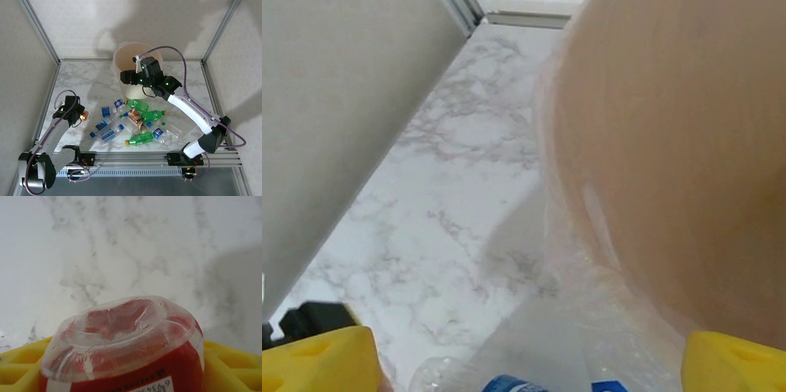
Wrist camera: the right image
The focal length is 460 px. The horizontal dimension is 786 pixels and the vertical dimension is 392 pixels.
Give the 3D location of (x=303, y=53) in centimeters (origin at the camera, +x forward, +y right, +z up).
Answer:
(62.3, -30.1, 19.6)

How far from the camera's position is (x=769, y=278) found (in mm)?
367

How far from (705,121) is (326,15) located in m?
0.558

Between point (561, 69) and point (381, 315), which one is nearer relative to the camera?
point (561, 69)

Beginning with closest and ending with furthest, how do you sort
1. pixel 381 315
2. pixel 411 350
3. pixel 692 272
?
pixel 692 272, pixel 411 350, pixel 381 315

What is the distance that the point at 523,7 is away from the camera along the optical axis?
0.734 metres

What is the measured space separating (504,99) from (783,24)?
0.429 metres

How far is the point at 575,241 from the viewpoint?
142mm

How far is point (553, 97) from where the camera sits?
175mm

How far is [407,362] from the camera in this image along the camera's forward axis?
50.2 centimetres

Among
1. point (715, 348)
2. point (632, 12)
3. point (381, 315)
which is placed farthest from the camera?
point (381, 315)

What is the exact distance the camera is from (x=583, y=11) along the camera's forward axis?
19.4 cm

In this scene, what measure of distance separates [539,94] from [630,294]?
0.084 metres

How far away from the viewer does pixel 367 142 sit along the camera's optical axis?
739mm

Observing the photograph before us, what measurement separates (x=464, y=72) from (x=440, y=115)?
0.086 m

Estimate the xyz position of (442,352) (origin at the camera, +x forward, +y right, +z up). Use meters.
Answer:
(0.489, -0.085, -0.163)

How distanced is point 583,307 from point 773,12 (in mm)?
216

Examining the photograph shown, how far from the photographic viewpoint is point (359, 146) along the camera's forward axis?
732mm

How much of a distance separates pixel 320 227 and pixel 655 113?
605 mm

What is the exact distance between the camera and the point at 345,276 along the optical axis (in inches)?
23.74

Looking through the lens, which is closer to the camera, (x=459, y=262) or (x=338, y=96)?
(x=459, y=262)

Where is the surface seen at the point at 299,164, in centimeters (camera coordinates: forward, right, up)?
(66.1, -32.3, 4.5)

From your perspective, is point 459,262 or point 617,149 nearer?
point 617,149
